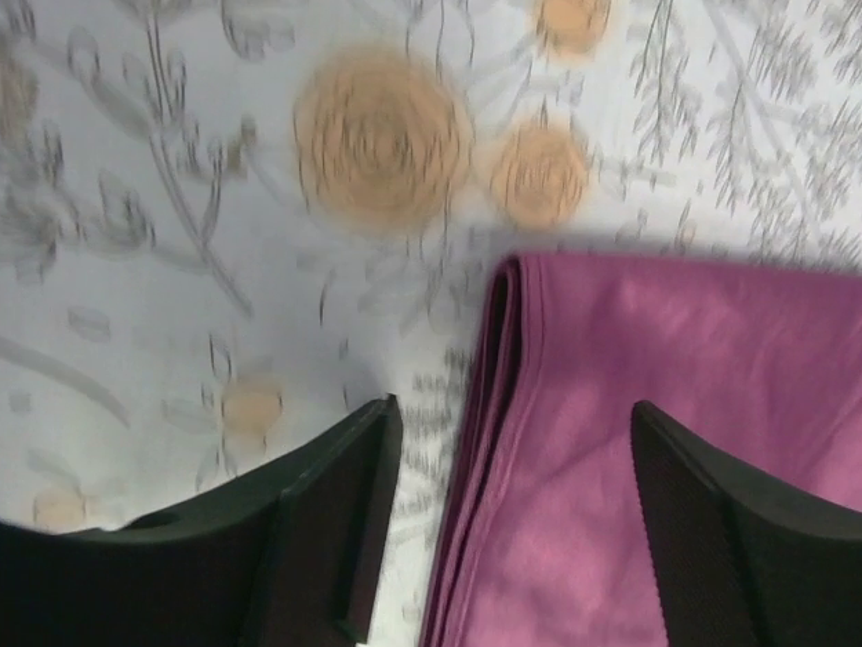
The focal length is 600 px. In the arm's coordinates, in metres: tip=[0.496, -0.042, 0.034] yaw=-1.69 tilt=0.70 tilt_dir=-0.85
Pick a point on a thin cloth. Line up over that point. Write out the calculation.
Thin cloth: at (799, 359)
Where the gripper would land: (486, 384)
Gap right in the picture ~ 0.130 m
Gap up in the picture ~ -0.020 m, after correcting for the viewing angle (in raw pixels, the point is above the landing spot)
Picture right, in the arm's axes = (cos(yaw), sin(yaw)) = (cos(-1.69), sin(-1.69)) = (-0.119, -0.993)
Picture up, in the arm's axes = (-sin(yaw), cos(yaw)) = (0.993, -0.119)
Move = gap right * picture right + gap up * picture up = 0.130 * (-0.119, -0.993) + (-0.020) * (0.993, -0.119) = (-0.035, -0.127) m
Target = tip + move = (0.496, -0.042) + (-0.035, -0.127) = (0.461, -0.169) m
Distance to move = sqrt((-0.035)**2 + (-0.127)**2) = 0.132 m
Lined up before moving (within 0.02 m)? 0.132 >= 0.02, so no
